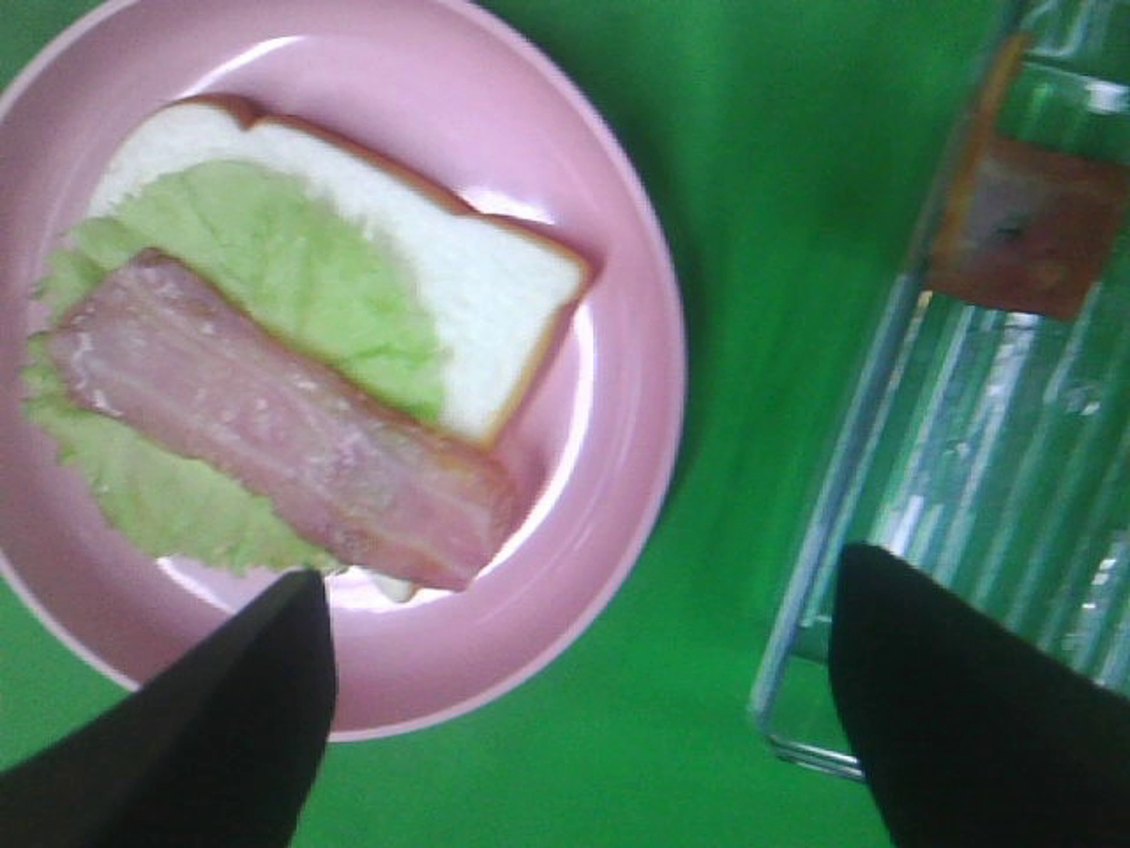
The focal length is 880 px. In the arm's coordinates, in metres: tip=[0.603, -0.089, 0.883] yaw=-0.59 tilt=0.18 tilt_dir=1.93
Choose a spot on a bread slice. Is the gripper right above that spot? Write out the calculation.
Bread slice: pixel (497, 283)
Where the gripper would land: (621, 389)
Error right in the picture ≈ -0.033 m
Error up in the picture ≈ 0.030 m
Picture right, in the arm's axes = (cos(yaw), sin(yaw)) = (cos(-0.59), sin(-0.59)) = (0.831, -0.556)
Picture up, in the arm's axes = (-sin(yaw), cos(yaw)) = (0.556, 0.831)
Move = error right × picture right + error up × picture up = -0.033 × (0.831, -0.556) + 0.030 × (0.556, 0.831) = (-0.011, 0.043) m
Target = tip + move = (0.603, -0.089) + (-0.011, 0.043) = (0.592, -0.046) m
Length of the move = √((-0.011)² + 0.043²) = 0.044 m
Lined up (within 0.02 m)? 0.044 ≥ 0.02, so no
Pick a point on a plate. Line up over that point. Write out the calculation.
Plate: pixel (433, 83)
Where the gripper would land: (621, 389)
Error right in the picture ≈ -0.053 m
Error up in the picture ≈ 0.080 m
Picture right, in the arm's axes = (cos(yaw), sin(yaw)) = (cos(-0.59), sin(-0.59)) = (0.831, -0.556)
Picture up, in the arm's axes = (-sin(yaw), cos(yaw)) = (0.556, 0.831)
Move = error right × picture right + error up × picture up = -0.053 × (0.831, -0.556) + 0.080 × (0.556, 0.831) = (0.000, 0.096) m
Target = tip + move = (0.603, -0.089) + (0.000, 0.096) = (0.603, 0.007) m
Length of the move = √(0.000² + 0.096²) = 0.096 m
Lined up already (within 0.02 m)? 0.096 ≥ 0.02, so no
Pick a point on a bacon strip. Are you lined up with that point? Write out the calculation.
Bacon strip: pixel (410, 504)
Where the gripper would land: (621, 389)
Error right in the picture ≈ -0.056 m
Error up in the picture ≈ -0.030 m
Picture right, in the arm's axes = (cos(yaw), sin(yaw)) = (cos(-0.59), sin(-0.59)) = (0.831, -0.556)
Picture up, in the arm's axes = (-sin(yaw), cos(yaw)) = (0.556, 0.831)
Move = error right × picture right + error up × picture up = -0.056 × (0.831, -0.556) + (-0.030) × (0.556, 0.831) = (-0.063, 0.006) m
Target = tip + move = (0.603, -0.089) + (-0.063, 0.006) = (0.540, -0.083) m
Length of the move = √((-0.063)² + 0.006²) = 0.063 m
Lined up (within 0.02 m)? 0.063 ≥ 0.02, so no
